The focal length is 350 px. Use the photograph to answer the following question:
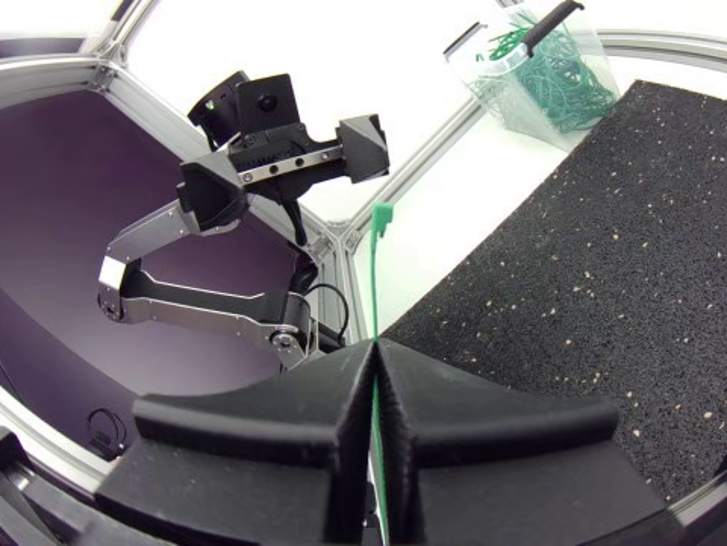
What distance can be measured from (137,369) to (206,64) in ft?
4.279

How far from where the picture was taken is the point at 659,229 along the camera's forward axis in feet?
0.760

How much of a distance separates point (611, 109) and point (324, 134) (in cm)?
57.0

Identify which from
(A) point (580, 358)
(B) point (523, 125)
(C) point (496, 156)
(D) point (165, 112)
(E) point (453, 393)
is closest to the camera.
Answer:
(E) point (453, 393)

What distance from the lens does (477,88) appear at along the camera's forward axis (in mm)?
475

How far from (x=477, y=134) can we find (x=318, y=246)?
0.434 metres

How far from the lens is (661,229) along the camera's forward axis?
9.06 inches

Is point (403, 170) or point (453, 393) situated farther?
point (403, 170)

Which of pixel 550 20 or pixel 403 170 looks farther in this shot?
pixel 403 170

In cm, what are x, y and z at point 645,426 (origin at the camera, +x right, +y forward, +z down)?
(20.2, 16.8, 11.6)

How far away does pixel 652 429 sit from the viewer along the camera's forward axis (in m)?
0.162

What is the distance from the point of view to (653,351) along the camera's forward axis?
19.3 cm

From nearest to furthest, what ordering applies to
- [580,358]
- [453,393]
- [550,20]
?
[453,393], [580,358], [550,20]

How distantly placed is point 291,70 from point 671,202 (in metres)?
0.707

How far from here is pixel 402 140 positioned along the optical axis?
73.7 cm

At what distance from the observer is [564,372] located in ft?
0.832

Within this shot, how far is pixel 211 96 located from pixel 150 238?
226 mm

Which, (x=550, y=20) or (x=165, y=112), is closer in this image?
(x=550, y=20)

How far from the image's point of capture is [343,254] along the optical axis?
2.464ft

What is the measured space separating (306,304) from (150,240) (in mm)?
235

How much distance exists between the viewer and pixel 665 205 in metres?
0.233

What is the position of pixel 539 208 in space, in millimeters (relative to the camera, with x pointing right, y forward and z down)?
(219, 383, -79)

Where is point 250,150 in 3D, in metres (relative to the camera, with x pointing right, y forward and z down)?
(-0.085, 0.236, -0.090)
